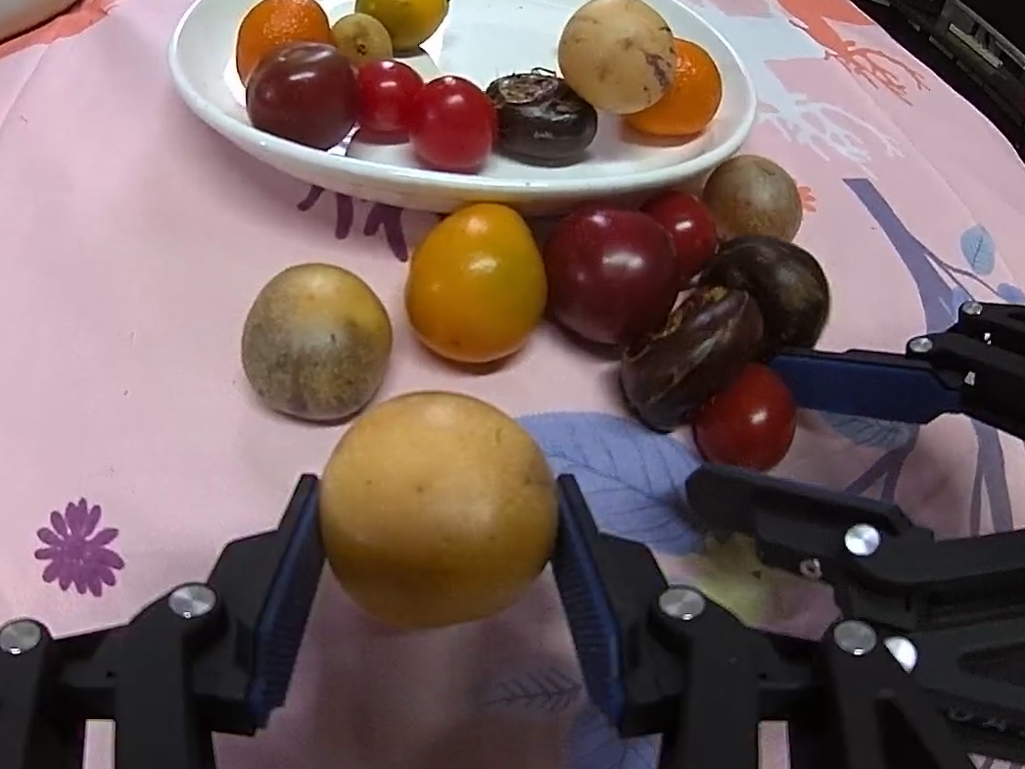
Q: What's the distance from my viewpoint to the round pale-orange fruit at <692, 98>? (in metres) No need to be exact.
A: 0.20 metres.
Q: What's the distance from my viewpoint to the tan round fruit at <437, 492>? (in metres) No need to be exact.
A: 0.10 metres.
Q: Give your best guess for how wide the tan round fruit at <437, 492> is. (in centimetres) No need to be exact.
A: 4 centimetres.
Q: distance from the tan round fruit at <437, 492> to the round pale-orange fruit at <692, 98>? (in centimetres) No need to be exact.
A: 18 centimetres.
